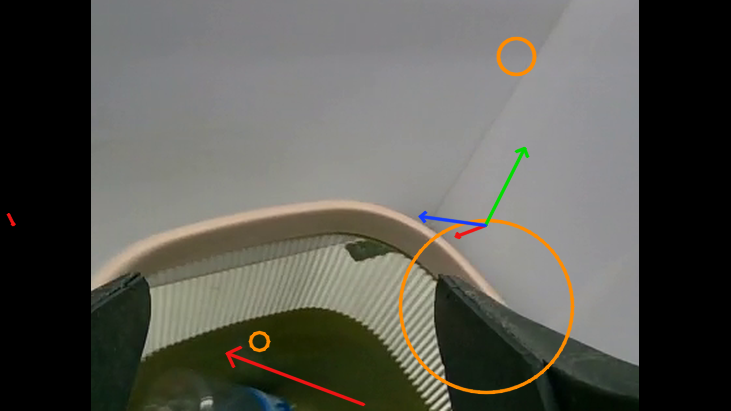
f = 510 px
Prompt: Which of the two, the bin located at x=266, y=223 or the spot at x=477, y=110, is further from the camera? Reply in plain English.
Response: Of the bin located at x=266, y=223 and the spot at x=477, y=110, the one farther from the camera is the spot at x=477, y=110.

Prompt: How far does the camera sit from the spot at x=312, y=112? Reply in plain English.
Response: In this image, the depth of the spot at x=312, y=112 is roughly 53.5 centimeters.

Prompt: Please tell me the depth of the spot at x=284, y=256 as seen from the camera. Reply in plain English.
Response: Along the camera's viewing axis, the spot at x=284, y=256 is 34.4 centimeters out.

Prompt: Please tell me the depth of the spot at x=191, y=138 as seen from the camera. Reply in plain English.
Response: In this image, the depth of the spot at x=191, y=138 is roughly 46.8 centimeters.

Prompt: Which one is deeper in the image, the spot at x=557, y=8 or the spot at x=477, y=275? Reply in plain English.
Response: Of the pair the spot at x=477, y=275 and the spot at x=557, y=8, the one farther out is the spot at x=557, y=8.

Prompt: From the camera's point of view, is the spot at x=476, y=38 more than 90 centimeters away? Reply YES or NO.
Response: NO

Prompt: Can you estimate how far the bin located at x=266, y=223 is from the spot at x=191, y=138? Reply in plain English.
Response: The actual distance between the spot at x=191, y=138 and the bin located at x=266, y=223 is close to 19.9 centimeters.

